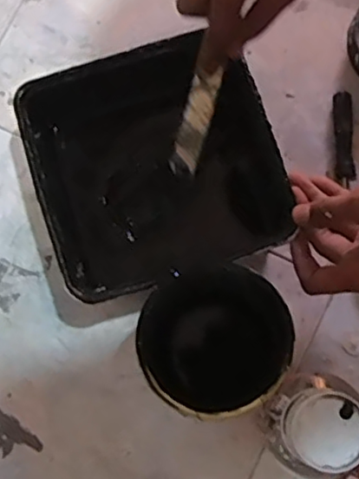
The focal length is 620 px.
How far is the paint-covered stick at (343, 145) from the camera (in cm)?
58.1
